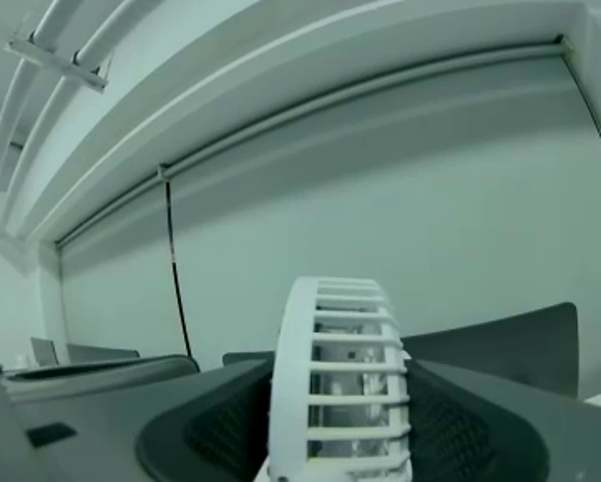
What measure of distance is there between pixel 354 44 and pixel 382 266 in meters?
0.690

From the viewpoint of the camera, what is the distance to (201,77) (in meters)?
0.901

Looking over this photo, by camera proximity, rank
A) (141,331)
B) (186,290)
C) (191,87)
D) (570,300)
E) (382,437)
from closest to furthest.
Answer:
(382,437) → (570,300) → (191,87) → (186,290) → (141,331)

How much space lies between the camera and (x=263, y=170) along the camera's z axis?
94.5 cm

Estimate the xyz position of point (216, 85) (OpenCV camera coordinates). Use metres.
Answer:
(-0.312, -0.545, 0.809)

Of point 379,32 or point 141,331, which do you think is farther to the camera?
point 141,331

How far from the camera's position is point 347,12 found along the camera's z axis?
634mm

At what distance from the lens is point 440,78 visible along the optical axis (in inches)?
26.43

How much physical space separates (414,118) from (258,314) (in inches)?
34.46

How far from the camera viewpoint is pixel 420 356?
42.3 cm

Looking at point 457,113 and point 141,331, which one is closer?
point 457,113

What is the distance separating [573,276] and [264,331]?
1.045 meters

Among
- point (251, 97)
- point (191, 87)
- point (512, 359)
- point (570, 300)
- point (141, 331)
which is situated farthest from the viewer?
point (141, 331)

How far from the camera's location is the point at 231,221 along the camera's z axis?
994 mm

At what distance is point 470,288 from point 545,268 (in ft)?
0.788

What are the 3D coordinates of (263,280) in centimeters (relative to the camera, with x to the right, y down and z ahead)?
(-13.7, 14.1, 91.5)

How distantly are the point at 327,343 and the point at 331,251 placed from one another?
0.728 metres

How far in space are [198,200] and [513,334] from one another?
1177 millimetres

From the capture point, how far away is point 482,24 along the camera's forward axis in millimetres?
492

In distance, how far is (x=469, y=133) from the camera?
2.067 ft

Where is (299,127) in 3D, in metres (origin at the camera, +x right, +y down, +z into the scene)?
(-0.011, -0.421, 0.889)

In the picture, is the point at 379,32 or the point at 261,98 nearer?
the point at 379,32

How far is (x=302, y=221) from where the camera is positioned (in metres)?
0.857
